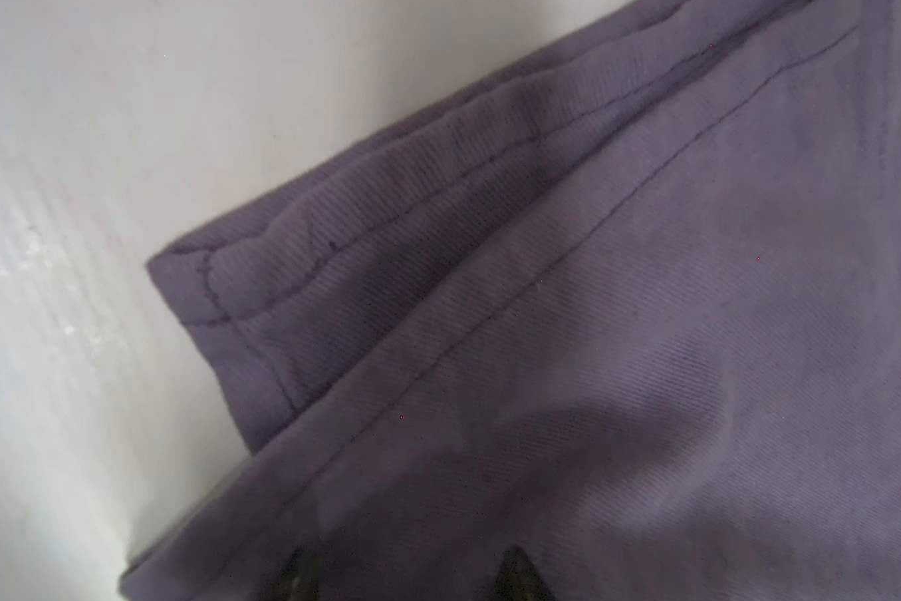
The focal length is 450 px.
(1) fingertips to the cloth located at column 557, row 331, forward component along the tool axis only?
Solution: Roughly 2.9 centimeters.
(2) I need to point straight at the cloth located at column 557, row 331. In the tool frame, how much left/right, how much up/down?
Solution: Aligning the claw with the cloth located at column 557, row 331 in the end effector's frame takes 3.5 centimeters to the right and 3.7 centimeters up.
